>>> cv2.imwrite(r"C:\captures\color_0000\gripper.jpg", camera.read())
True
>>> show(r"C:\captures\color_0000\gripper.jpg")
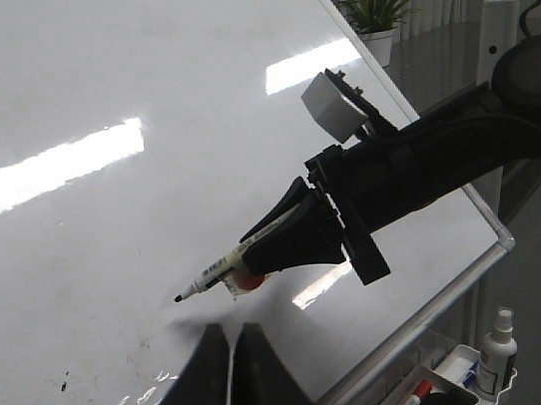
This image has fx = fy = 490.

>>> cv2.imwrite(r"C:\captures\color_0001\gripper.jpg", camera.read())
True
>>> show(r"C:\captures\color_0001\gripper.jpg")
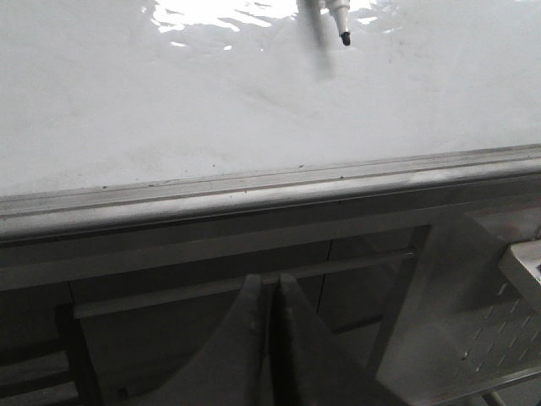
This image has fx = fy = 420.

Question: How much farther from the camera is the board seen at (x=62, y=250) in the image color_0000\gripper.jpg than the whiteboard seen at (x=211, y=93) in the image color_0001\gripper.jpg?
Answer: 16.0cm

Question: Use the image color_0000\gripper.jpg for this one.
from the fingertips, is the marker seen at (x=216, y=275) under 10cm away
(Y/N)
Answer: N

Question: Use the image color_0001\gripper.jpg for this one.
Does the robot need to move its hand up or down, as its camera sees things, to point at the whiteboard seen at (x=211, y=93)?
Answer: up

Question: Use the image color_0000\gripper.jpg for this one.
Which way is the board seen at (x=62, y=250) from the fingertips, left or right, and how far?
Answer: left by 12.9cm

